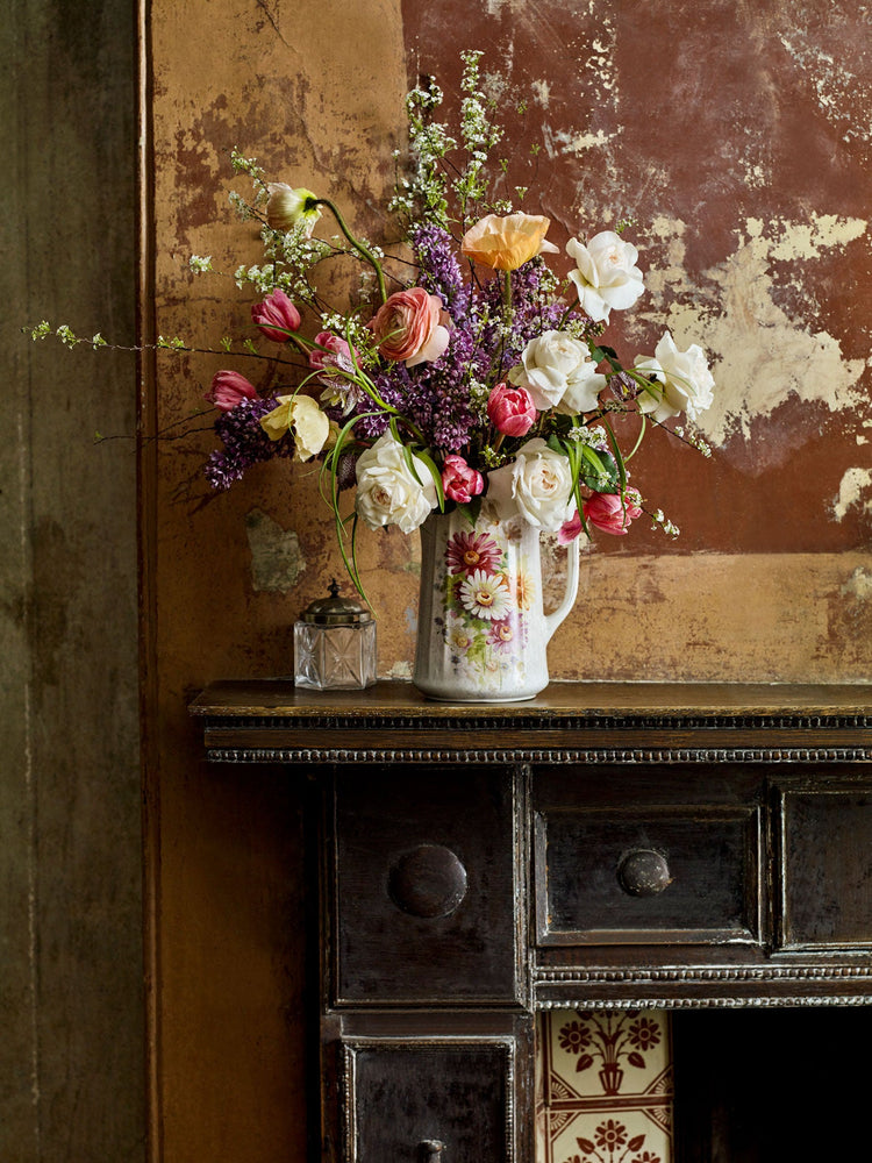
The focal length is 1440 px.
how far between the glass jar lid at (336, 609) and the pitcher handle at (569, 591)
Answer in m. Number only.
0.29
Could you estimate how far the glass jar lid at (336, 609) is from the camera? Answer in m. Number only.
1.81
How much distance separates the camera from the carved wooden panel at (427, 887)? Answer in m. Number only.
1.73
